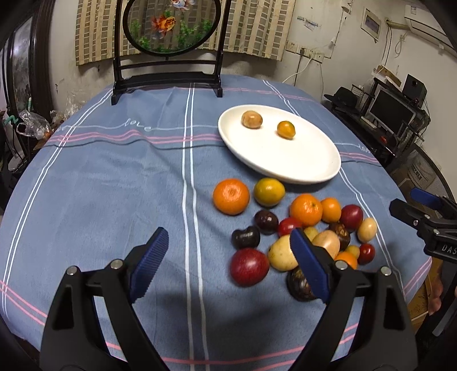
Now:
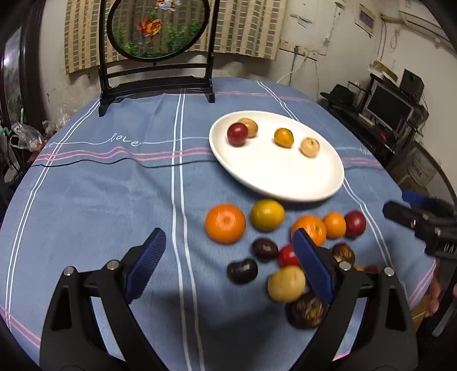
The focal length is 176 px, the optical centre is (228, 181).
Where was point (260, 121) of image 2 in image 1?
[264, 114]
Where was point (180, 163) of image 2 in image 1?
[191, 146]
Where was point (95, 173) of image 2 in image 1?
[110, 152]
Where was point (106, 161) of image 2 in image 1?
[120, 142]
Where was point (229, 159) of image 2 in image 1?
[235, 145]
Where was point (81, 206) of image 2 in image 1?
[95, 180]
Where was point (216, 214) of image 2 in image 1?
[223, 186]
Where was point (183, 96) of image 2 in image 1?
[192, 89]
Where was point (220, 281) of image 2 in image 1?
[224, 247]
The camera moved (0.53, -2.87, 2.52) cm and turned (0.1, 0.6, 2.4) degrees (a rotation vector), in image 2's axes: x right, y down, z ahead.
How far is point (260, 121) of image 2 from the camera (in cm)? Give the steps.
Match in image 1: (264, 114)
Lens distortion: small
With the camera's turn undone = (264, 114) rotated by (-0.1, -0.6, -2.4) degrees = (259, 113)
Shift in y = 113 − 121 = -8 px, too small to triangulate
Depth ≈ 37.7 cm
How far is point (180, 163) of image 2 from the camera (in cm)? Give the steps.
Match in image 1: (191, 146)
Lens distortion: small
With the camera's turn undone = (191, 146) rotated by (-0.1, -0.6, -2.4) degrees = (188, 148)
Shift in y = 148 − 163 = -15 px
Pixels from centre = 148 − 181 = -33 px
Depth = (focal length × move down − pixels from centre × move ahead) ÷ shift = (176 × (-2.87) − (-33) × 2.52) ÷ (-15) = (-505.12 − (-83.16)) ÷ (-15) = -421.96 ÷ (-15) = 28.1 cm
